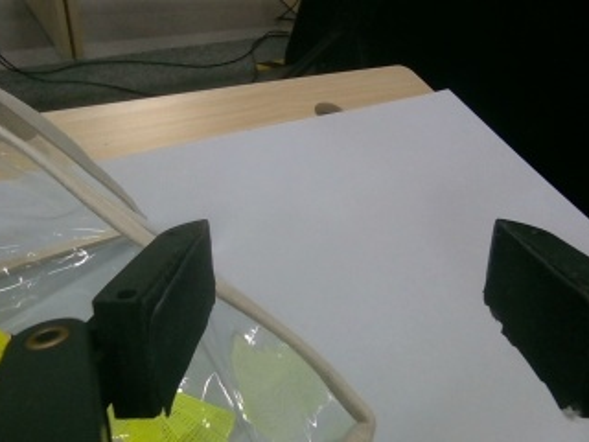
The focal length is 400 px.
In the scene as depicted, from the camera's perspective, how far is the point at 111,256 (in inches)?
13.32

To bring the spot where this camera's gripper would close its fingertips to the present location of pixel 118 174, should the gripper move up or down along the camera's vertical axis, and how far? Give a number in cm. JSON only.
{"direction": "up", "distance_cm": 5.3}

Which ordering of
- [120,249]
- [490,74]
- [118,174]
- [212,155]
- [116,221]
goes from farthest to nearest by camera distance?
[490,74]
[212,155]
[118,174]
[120,249]
[116,221]

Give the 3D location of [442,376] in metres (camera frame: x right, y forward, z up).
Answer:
(0.135, 0.356, -0.141)

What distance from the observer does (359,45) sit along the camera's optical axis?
1.55 metres

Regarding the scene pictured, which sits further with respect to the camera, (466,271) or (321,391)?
(466,271)

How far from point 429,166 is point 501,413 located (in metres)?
0.31

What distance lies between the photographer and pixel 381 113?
57.3 centimetres

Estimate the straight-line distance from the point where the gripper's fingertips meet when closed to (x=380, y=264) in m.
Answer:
0.31

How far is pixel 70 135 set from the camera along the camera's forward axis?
1.412ft

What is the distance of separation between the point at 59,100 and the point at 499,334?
1.46m

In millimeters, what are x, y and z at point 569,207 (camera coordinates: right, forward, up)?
(406, 568, 20)

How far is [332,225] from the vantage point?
16.70 inches

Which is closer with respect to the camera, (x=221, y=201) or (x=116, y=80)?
(x=221, y=201)

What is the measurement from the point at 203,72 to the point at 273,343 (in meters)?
1.52

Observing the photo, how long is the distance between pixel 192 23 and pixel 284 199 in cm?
155.3

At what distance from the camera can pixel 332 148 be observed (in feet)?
1.63

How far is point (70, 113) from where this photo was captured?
0.45 m

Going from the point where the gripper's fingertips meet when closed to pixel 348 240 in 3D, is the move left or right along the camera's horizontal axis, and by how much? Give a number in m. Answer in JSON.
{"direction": "right", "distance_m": 0.043}

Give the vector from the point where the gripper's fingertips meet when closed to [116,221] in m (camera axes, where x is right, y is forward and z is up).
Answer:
(-0.072, 0.018, 0.007)

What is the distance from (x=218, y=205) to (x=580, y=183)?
89.2 centimetres

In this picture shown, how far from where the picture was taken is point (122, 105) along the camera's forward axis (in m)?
0.47

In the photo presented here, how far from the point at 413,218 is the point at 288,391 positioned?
0.25 m

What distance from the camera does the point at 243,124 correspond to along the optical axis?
513mm

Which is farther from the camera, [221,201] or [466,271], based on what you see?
[466,271]

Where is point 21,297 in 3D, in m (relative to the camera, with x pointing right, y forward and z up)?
(-0.201, 0.301, -0.056)

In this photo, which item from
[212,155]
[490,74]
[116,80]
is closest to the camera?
[212,155]
